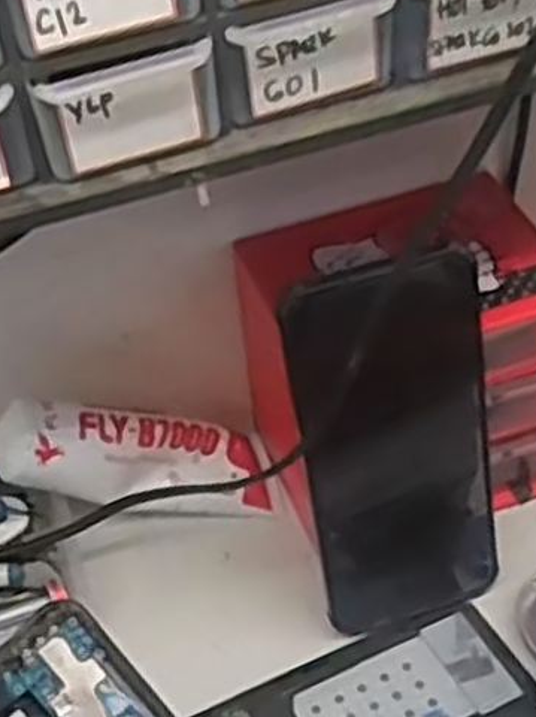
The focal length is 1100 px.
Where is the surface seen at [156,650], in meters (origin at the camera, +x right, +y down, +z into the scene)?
(-0.050, 0.132, 0.485)

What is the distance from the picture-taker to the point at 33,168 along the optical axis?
326 millimetres

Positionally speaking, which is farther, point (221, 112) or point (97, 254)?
point (97, 254)

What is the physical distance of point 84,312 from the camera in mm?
511

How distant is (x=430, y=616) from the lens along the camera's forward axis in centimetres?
48.4

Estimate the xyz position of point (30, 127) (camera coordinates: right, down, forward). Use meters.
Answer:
(-0.068, -0.065, 0.319)

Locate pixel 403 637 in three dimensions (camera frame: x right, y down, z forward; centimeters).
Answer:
(6.0, 12.2, 47.8)

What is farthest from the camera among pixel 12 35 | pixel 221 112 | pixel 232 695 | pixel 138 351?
pixel 138 351

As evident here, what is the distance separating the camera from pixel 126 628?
0.495m

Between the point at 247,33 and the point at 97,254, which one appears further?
the point at 97,254

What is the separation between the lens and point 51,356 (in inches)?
20.21

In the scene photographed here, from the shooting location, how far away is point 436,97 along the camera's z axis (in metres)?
0.347

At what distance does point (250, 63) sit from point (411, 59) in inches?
2.02

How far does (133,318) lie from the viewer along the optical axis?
0.517 metres

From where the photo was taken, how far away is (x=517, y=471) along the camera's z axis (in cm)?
52.3

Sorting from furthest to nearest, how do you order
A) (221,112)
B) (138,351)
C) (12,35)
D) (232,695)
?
(138,351) > (232,695) > (221,112) > (12,35)

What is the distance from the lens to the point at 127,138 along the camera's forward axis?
1.065 feet

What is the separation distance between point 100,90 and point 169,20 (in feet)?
0.086

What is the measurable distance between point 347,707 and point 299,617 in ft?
0.166

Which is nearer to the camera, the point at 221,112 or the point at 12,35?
the point at 12,35

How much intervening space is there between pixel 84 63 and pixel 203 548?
274 millimetres

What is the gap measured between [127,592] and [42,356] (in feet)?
0.386
